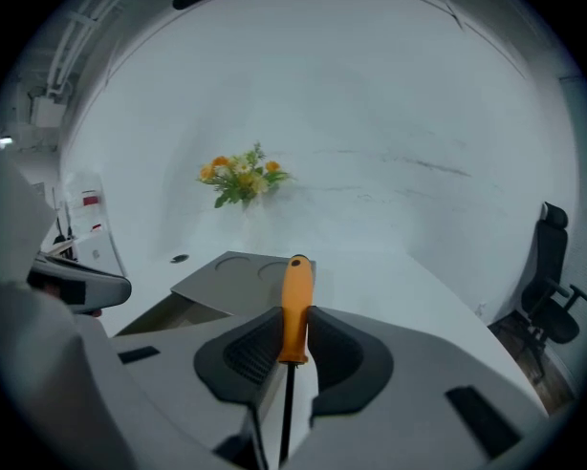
Measure the straight-line distance from the point at [256, 111] to the orange-handled screwdriver at [294, 309].
512 millimeters.
If you measured from the camera, would the point at [222, 278] or the point at [272, 250] be closer?
The point at [222, 278].
